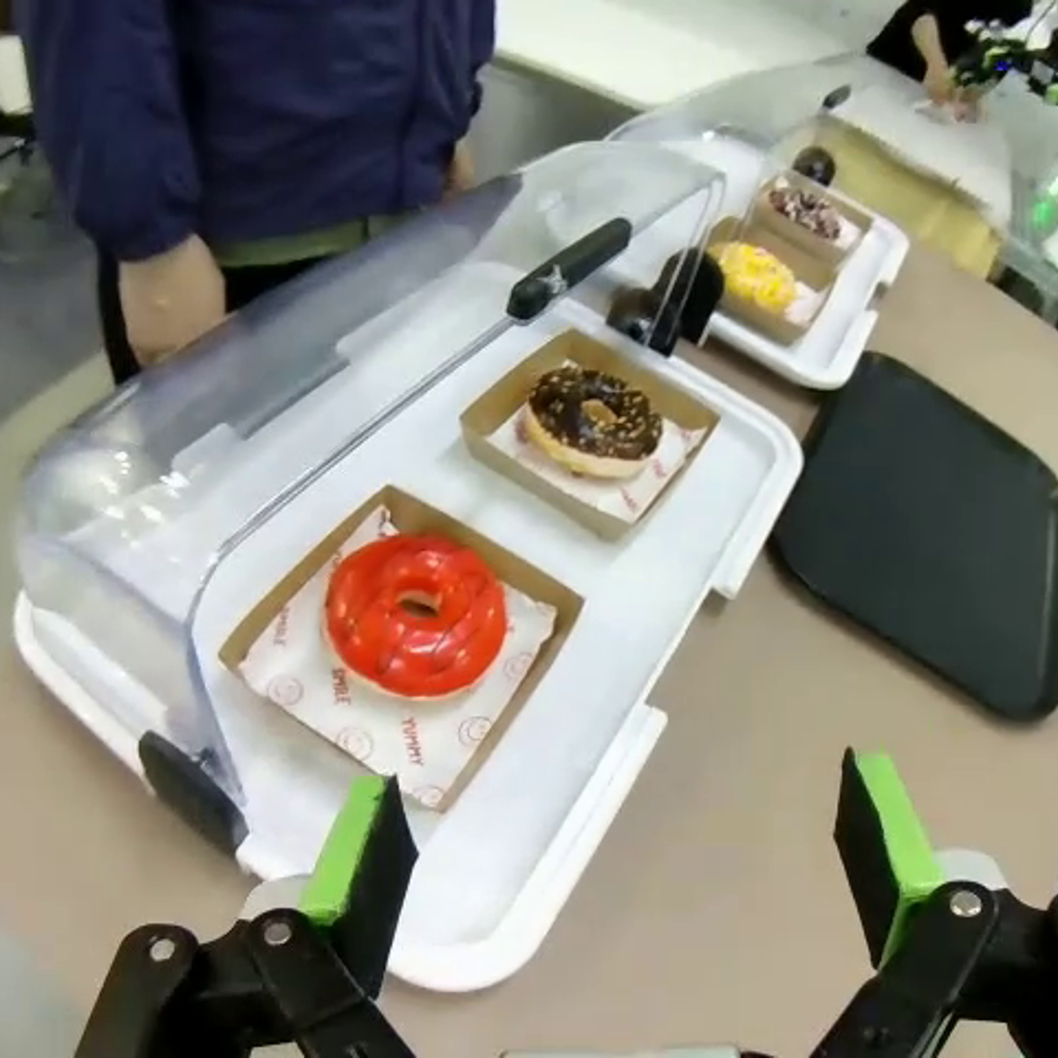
is the donut at pixel 417,622 thinner than 5.1 in across
a: Yes b: No
=> a: Yes
Say the depth of the donut at pixel 417,622.
a: 26.9 in b: 15.0 in
=> b: 15.0 in
From this vantage point, how far off is the lid at pixel 181,463?
a: 3.2 in b: 16.4 in c: 9.5 in d: 5.5 in
=> c: 9.5 in
